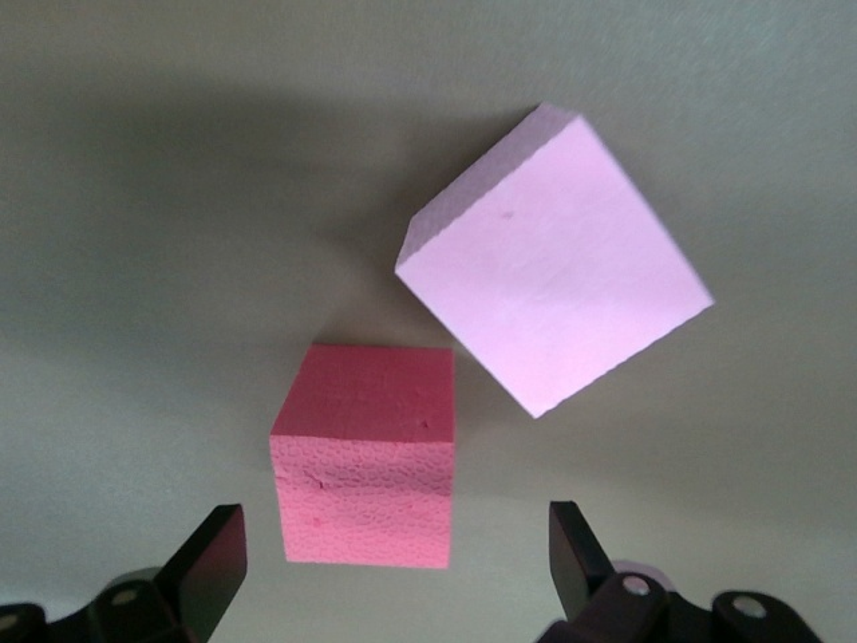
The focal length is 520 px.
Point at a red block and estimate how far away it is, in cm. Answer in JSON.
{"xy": [364, 457], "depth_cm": 16.4}
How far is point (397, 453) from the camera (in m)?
0.16
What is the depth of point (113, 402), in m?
0.23
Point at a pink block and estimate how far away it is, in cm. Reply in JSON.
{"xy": [556, 276], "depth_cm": 13.5}
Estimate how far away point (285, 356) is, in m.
0.22
